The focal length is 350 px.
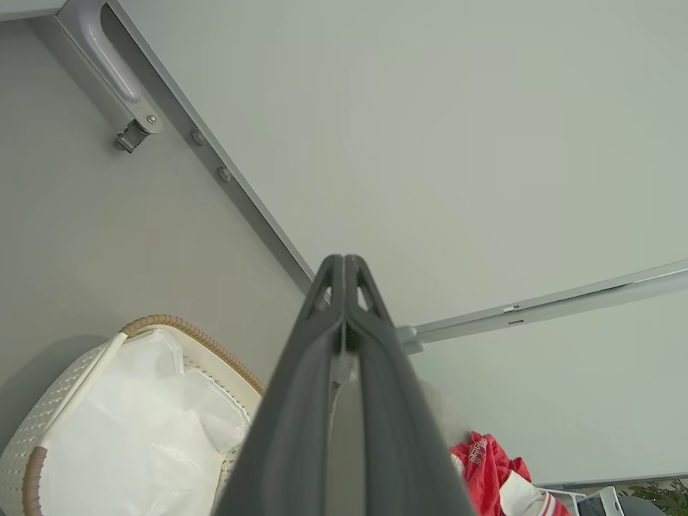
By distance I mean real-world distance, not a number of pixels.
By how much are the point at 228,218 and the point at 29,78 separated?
401 millimetres

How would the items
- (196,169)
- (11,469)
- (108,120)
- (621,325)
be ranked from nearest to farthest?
(11,469), (108,120), (196,169), (621,325)

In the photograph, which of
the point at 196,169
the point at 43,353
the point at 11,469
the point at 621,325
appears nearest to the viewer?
the point at 11,469

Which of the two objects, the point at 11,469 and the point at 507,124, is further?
the point at 507,124

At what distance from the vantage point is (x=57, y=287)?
433 millimetres

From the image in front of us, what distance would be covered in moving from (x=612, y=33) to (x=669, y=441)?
126.6cm

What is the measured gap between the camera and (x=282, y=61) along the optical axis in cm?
57.5

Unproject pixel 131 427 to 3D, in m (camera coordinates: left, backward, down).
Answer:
(0.261, -0.421, 0.209)

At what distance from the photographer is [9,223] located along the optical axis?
403 millimetres

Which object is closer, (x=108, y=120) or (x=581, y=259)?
(x=108, y=120)

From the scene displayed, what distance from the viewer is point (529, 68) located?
53.2cm

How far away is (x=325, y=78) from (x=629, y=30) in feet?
1.485

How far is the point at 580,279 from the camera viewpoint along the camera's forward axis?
0.778 m

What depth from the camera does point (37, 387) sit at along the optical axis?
385 millimetres

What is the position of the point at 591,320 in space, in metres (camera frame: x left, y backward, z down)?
(-0.589, -0.841, 0.149)

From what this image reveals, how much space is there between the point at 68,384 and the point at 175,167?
1.540 ft

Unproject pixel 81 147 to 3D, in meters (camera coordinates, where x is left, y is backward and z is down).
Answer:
(0.405, -0.510, -0.170)

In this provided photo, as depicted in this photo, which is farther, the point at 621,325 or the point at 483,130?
the point at 621,325

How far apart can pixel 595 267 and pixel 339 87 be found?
0.648 m

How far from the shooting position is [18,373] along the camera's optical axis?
0.373 metres

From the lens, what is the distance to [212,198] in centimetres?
73.7

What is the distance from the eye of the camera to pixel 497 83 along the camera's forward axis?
1.815ft

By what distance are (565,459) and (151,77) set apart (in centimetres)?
168.1
